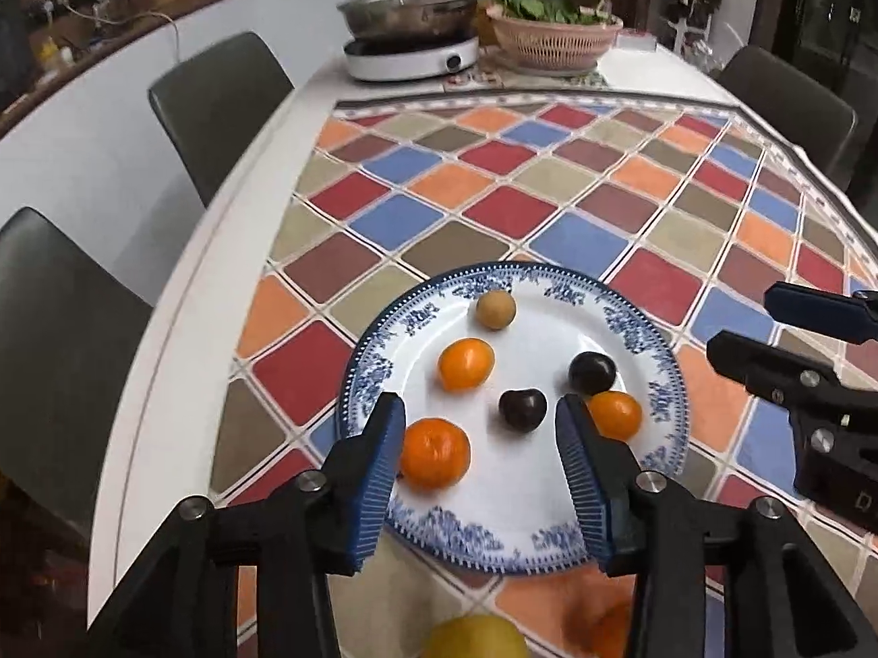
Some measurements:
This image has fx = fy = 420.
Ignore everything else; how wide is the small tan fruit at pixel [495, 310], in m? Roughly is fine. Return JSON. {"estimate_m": 0.03}
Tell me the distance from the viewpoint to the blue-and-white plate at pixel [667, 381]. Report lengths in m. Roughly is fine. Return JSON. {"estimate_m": 0.25}
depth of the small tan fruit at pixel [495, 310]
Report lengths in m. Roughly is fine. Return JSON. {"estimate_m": 0.28}
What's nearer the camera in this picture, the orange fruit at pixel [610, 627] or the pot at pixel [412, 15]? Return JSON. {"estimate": "orange fruit"}
